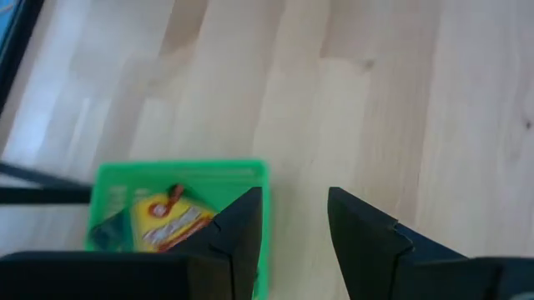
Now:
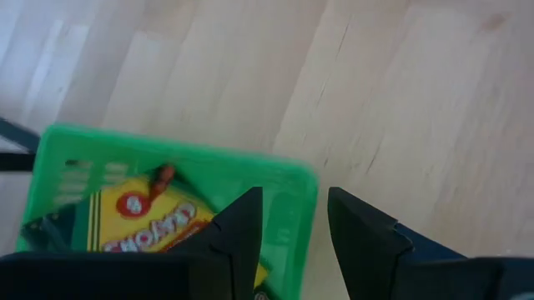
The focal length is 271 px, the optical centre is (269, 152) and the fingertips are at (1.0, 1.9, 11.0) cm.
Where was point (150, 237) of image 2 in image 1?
[171, 229]
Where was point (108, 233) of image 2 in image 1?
[144, 229]
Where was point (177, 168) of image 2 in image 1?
[185, 184]
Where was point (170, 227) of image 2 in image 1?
[184, 222]
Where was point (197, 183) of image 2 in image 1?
[199, 191]
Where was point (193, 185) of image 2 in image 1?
[197, 193]
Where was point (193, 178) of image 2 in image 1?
[195, 188]
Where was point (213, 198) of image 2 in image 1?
[211, 200]
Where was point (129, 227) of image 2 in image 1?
[158, 223]
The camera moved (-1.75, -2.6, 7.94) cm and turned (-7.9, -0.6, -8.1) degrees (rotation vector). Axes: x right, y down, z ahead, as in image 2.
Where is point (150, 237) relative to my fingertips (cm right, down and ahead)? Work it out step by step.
In image 1: (171, 229)
Lens distortion: small
Without the rotation = (171, 229) rotated by (7.9, 0.6, 8.1) degrees = (170, 176)
Shift in y = 176 − 237 = -61 px
Pixels from centre = 176 − 152 = 24 px
Depth = (focal length × move down − pixels from centre × move ahead) ÷ shift = (271 × (-2.6) − 24 × 7.94) ÷ (-61) = (-704.6 − 190.56) ÷ (-61) = -895.16 ÷ (-61) = 14.7 cm
Right of the camera = (x − centre x) × depth ÷ focal length = (150 − 269) × 14.7 ÷ 271 = -6.5 cm
Down from the camera = (y − centre y) × depth ÷ focal length = (237 − 152) × 14.7 ÷ 271 = 4.6 cm
From the fingertips = (right, down, depth) − fingertips = (-6.5, 4.6, 14.7) − (1.0, 1.9, 11.0) = (-7.5, 2.7, 3.7) cm
Between the fingers? no
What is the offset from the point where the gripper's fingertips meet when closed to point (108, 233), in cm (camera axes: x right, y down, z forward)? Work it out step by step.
In image 1: (144, 229)
Lens distortion: small
Without the rotation = (144, 229) rotated by (7.9, 0.6, 8.1) degrees = (144, 172)
Shift in y = 172 − 233 = -61 px
Pixels from centre = 172 − 152 = 20 px
Depth = (focal length × move down − pixels from centre × move ahead) ÷ shift = (271 × (-2.6) − 20 × 7.94) ÷ (-61) = (-704.6 − 158.8) ÷ (-61) = -863.4 ÷ (-61) = 14.2 cm
Right of the camera ≈ -8.6 cm
Down from the camera ≈ 4.3 cm
From the fingertips = (right, down, depth) − fingertips = (-8.6, 4.3, 14.2) − (1.0, 1.9, 11.0) = (-9.6, 2.4, 3.2) cm
Between the fingers? no
